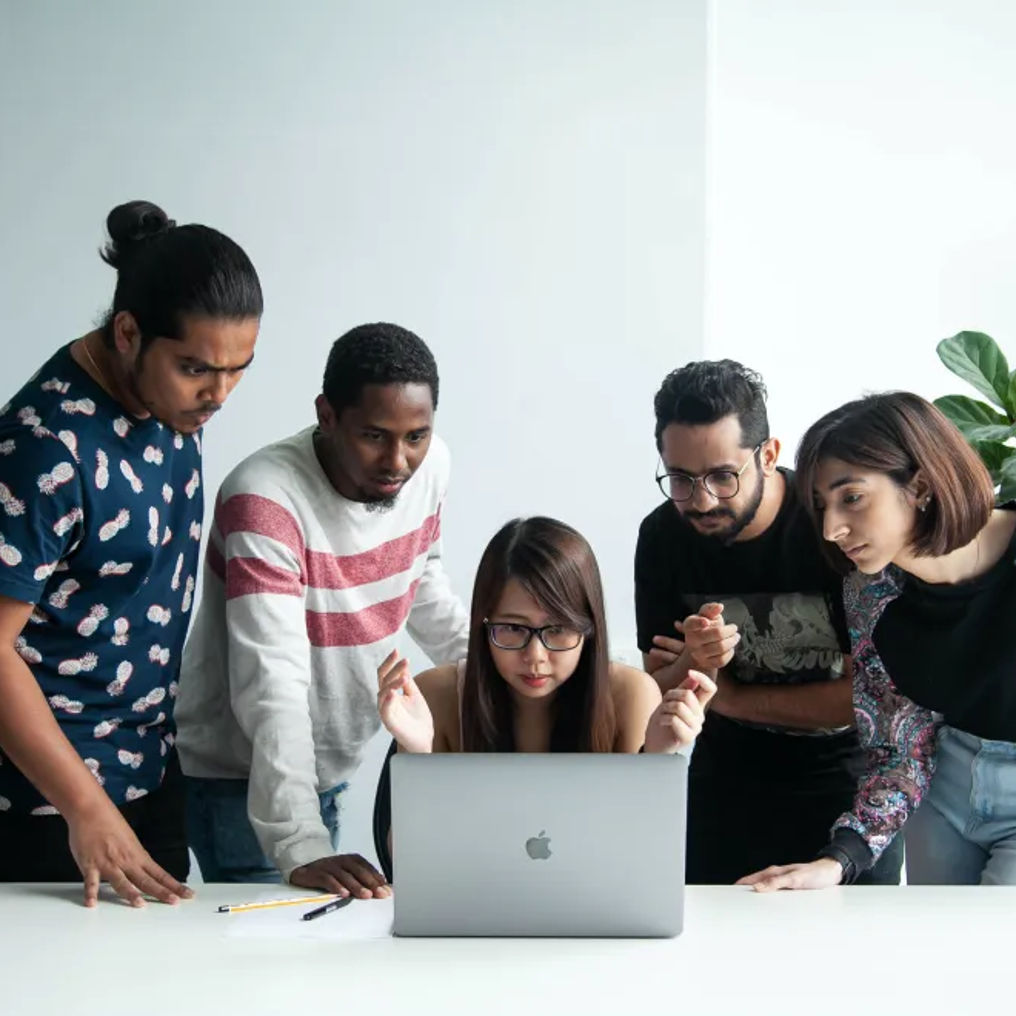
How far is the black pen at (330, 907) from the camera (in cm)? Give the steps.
Edges: (302, 920), (351, 897)
Real size across the line of sight ≈ 7.2 cm
Size in pixels = sqrt((351 - 302)^2 + (920 - 897)^2) = 54 px
Focal length ≈ 1320 px
Depth = focal length * real size / size in pixels = 1320 * 7.2 / 54 = 176.0 cm
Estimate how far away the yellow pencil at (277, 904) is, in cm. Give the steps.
Edges: (216, 910), (336, 898)
Real size across the line of sight ≈ 16.3 cm
Size in pixels = sqrt((336 - 216)^2 + (910 - 898)^2) = 121 px
Depth = focal length * real size / size in pixels = 1320 * 16.3 / 121 = 177.8 cm
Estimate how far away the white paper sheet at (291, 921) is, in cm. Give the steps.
Edges: (228, 925), (392, 919)
Real size across the line of sight ≈ 21.0 cm
Size in pixels = sqrt((392 - 228)^2 + (925 - 919)^2) = 164 px
Depth = focal length * real size / size in pixels = 1320 * 21.0 / 164 = 169.0 cm
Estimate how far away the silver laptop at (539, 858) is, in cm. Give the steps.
Edges: (392, 845), (684, 845)
Real size across the line of sight ≈ 34.0 cm
Size in pixels = 684 - 392 = 292 px
Depth = focal length * real size / size in pixels = 1320 * 34.0 / 292 = 153.7 cm
